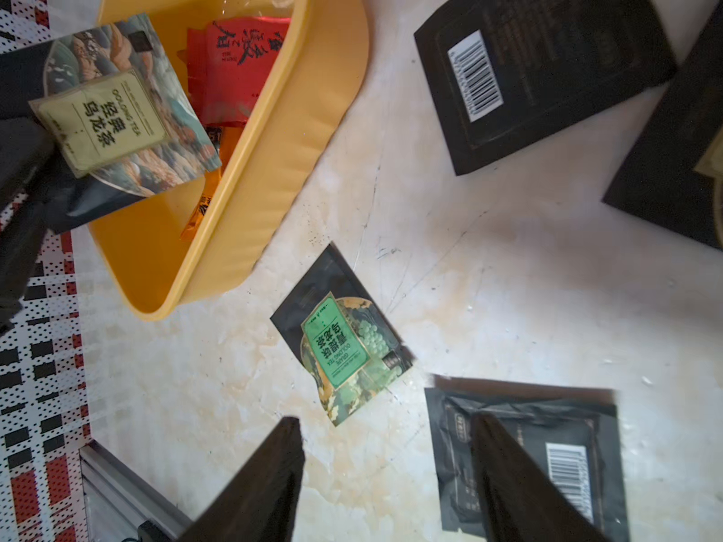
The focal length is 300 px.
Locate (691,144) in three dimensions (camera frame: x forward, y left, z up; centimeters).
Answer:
(10.6, -12.5, 4.5)

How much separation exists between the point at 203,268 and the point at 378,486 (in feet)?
0.568

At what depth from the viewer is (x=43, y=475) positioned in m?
0.497

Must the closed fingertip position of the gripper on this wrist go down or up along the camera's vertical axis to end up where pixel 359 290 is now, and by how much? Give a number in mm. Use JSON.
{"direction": "up", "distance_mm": 38}

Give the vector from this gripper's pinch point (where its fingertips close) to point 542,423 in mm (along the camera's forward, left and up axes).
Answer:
(49, -82, -20)

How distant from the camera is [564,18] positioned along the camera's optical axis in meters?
0.124

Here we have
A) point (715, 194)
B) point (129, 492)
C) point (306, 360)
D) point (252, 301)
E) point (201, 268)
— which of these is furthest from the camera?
point (129, 492)

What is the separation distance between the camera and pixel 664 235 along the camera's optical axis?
0.376ft

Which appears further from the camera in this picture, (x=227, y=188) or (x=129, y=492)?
(x=129, y=492)

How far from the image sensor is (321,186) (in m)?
0.208

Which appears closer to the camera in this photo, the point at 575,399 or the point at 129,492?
the point at 575,399

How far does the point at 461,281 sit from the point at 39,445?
0.672m

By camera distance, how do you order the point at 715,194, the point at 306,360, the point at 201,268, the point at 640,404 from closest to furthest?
the point at 715,194, the point at 640,404, the point at 201,268, the point at 306,360

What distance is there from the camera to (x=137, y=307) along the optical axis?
0.222 meters

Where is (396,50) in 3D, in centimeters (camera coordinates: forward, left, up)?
(17.0, -2.0, 11.6)

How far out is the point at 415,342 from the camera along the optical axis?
180mm

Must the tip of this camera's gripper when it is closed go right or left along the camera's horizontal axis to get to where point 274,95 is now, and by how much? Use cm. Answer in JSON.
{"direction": "left", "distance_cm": 4.4}

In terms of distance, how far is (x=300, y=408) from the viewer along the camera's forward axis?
23.7 cm

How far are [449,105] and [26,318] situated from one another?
0.629m

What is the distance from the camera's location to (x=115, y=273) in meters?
0.234

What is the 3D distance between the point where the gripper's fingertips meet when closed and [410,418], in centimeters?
10.0

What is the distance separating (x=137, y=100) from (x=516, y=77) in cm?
19.2

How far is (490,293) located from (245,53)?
0.641 feet

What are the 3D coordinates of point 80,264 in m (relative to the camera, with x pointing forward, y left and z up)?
(0.456, 0.394, 0.008)

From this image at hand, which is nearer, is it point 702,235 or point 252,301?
point 702,235

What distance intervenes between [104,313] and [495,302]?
0.485 meters

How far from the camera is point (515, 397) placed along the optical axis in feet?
0.496
